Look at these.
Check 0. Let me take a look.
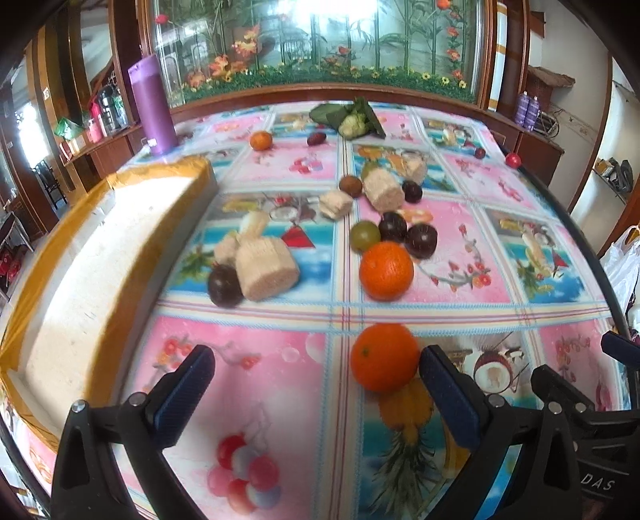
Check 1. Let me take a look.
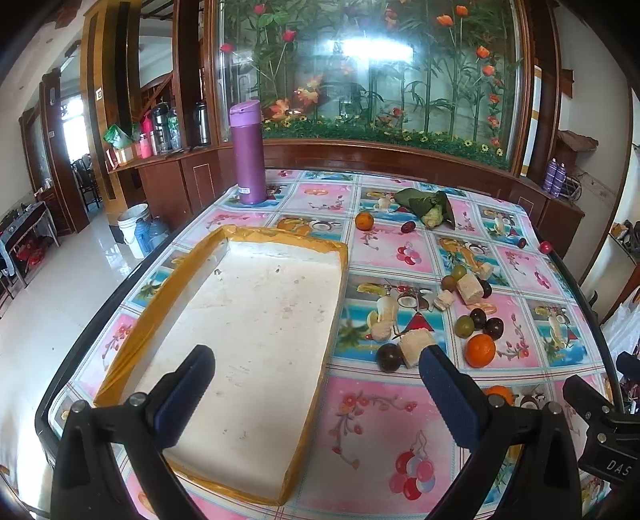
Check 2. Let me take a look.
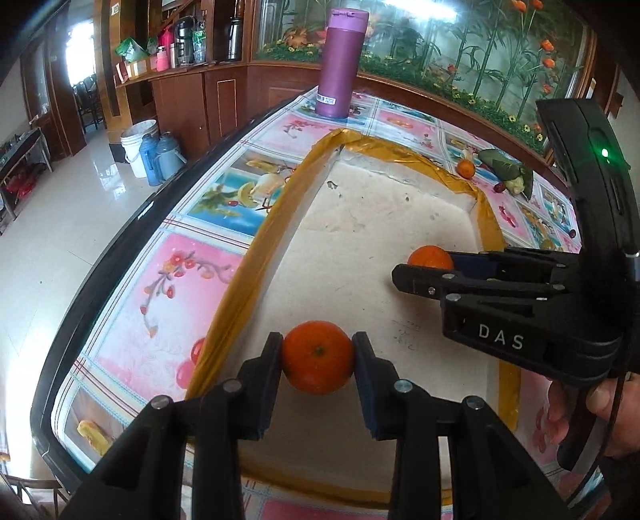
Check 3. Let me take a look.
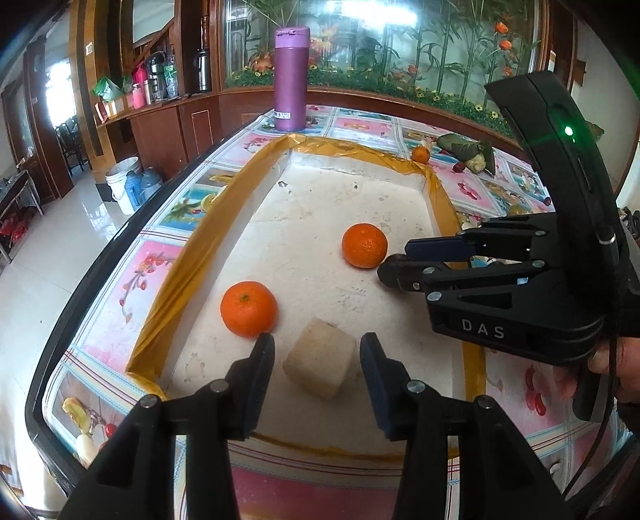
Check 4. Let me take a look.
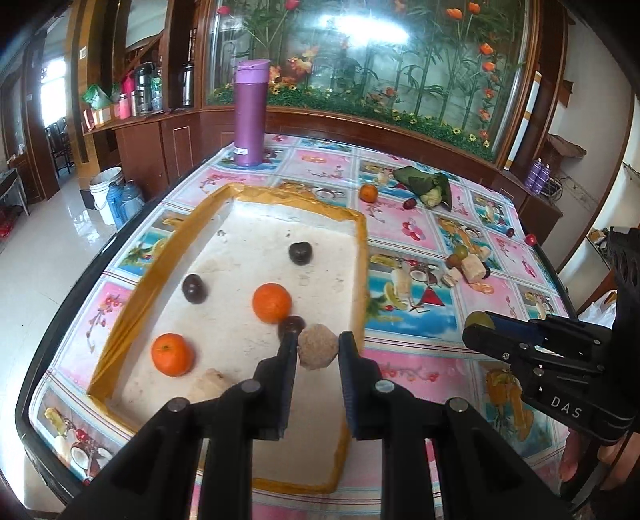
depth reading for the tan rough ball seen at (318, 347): 115 mm
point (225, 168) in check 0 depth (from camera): 288 mm
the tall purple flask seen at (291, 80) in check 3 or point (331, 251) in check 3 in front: point (331, 251) in check 3
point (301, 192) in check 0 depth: 237 mm
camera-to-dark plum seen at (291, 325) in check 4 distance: 197 mm
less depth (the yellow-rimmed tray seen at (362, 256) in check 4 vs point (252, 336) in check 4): point (252, 336) in check 4
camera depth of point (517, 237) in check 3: 117 mm
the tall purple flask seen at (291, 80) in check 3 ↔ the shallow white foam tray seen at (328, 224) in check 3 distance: 327 mm
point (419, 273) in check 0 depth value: 169 mm
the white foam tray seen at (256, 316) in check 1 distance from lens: 270 mm
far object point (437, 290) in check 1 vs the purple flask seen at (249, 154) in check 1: the purple flask seen at (249, 154) in check 1
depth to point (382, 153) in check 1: 1134 mm
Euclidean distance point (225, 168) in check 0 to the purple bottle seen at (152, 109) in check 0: 259 mm
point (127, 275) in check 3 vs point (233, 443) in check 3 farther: point (127, 275) in check 3
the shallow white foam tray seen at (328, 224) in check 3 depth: 227 mm
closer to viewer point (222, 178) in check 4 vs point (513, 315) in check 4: point (513, 315) in check 4
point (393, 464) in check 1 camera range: 149 mm
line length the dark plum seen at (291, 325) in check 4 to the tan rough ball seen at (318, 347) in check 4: 85 mm
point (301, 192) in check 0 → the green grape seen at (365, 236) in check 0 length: 101 mm
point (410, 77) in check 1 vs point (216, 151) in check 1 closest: point (410, 77) in check 1
